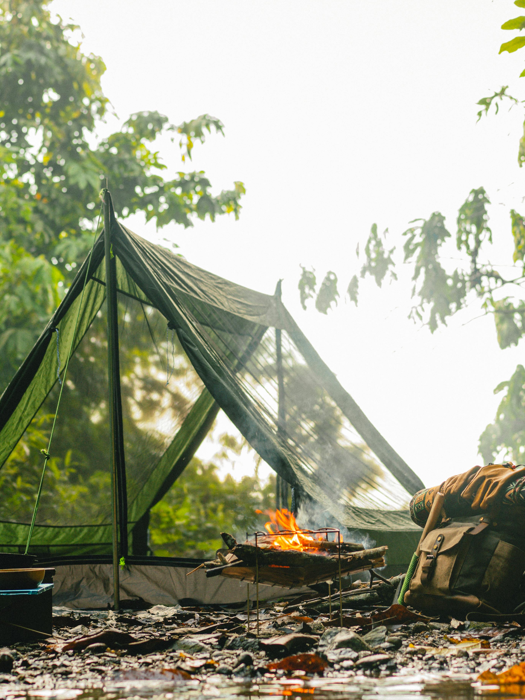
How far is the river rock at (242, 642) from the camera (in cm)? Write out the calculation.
Opposite edges: (225, 644), (260, 647)
True span ≈ 15.4 cm
Span in the image = √((260 - 225)² + (647 - 644)²) = 35 px
Focal length ≈ 790 px
Distance = focal length × true span / span in the image = 790 × 15.4 / 35 = 347.6 cm
